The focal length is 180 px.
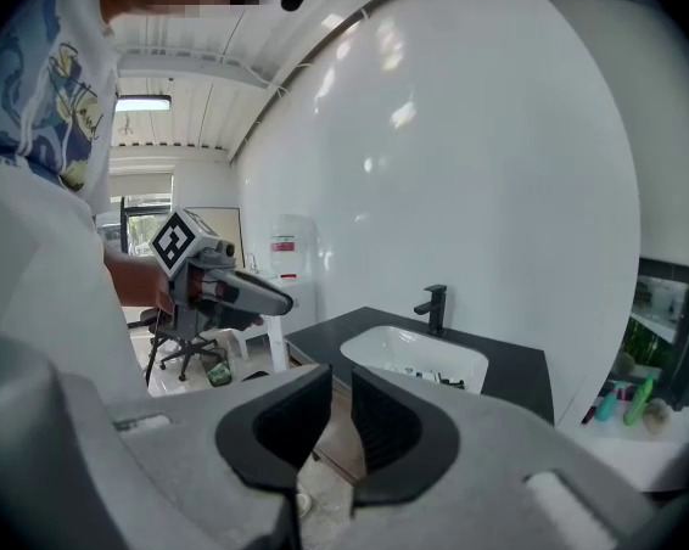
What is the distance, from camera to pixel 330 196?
3.449 feet

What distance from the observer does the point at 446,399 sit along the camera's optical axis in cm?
6.2

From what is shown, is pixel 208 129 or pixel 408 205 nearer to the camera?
pixel 408 205

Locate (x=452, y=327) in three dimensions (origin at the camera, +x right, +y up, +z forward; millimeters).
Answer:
(424, -209, 655)

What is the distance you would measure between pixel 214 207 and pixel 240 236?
672 millimetres

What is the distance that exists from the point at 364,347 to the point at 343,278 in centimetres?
48.7

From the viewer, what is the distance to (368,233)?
895mm

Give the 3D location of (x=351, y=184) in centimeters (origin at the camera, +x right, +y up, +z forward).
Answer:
(3.7, 48.4, 92.3)

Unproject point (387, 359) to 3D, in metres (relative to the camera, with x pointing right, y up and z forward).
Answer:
(0.169, -0.331, 0.676)

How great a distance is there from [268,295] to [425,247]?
0.658 metres

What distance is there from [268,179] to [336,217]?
116.2 cm

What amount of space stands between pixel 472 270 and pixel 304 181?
117.5 centimetres

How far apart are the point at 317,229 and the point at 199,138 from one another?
2.787m

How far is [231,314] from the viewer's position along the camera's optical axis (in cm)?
22.5

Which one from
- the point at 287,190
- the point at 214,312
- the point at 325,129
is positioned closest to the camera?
the point at 214,312

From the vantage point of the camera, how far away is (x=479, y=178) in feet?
1.683

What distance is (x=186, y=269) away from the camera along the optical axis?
0.556 ft

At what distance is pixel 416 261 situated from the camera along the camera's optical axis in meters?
0.734

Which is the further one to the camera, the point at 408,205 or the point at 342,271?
the point at 342,271

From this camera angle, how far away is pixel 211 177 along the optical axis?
95.86 inches

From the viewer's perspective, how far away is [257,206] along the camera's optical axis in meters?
1.960

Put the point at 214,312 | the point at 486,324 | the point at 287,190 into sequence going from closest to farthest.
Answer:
1. the point at 214,312
2. the point at 486,324
3. the point at 287,190

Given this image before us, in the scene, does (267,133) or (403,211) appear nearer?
(403,211)
